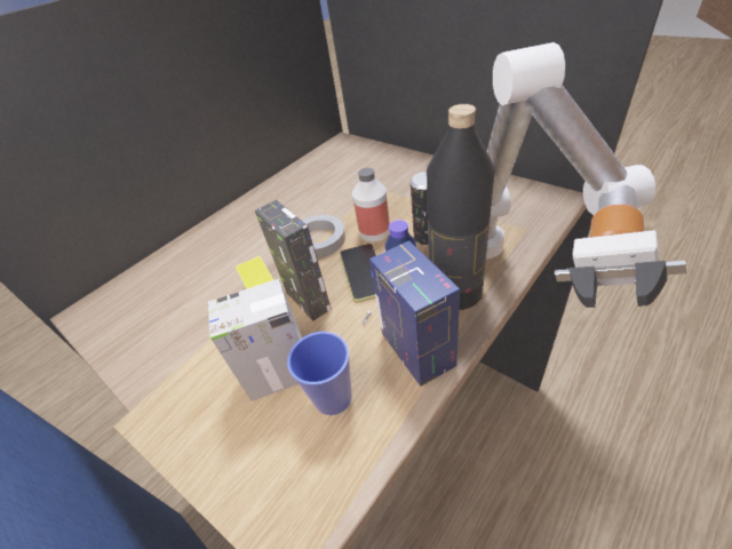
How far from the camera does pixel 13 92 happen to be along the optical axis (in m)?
0.62

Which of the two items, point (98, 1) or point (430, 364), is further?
point (98, 1)

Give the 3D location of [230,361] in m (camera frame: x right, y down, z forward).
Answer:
(-0.174, 0.112, 0.525)

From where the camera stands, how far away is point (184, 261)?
85.2 centimetres

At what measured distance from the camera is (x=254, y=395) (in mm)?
585

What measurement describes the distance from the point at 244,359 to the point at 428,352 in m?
0.24

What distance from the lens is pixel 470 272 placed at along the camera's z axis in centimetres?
60.7

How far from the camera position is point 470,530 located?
1.16 meters

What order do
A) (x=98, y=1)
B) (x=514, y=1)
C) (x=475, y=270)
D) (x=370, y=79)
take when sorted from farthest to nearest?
(x=370, y=79) > (x=514, y=1) > (x=98, y=1) > (x=475, y=270)

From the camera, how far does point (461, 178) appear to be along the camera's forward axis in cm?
50.1

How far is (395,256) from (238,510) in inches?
14.30

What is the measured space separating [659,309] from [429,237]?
1476 millimetres

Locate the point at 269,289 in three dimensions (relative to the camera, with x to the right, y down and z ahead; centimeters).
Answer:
(-12.6, 2.0, 53.2)

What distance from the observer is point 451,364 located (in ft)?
1.90

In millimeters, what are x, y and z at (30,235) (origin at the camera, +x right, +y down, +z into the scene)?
(-582, -68, 707)

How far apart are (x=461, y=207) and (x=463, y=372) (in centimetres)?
23.4

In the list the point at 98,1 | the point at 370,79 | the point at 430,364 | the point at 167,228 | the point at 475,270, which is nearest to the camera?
the point at 430,364

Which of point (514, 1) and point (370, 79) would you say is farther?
point (370, 79)

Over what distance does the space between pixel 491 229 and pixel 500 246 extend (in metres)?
0.04

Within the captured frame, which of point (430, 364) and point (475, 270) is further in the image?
point (475, 270)

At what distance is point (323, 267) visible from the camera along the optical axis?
0.78 meters

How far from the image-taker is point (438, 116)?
1001 mm

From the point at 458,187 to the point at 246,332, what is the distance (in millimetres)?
316
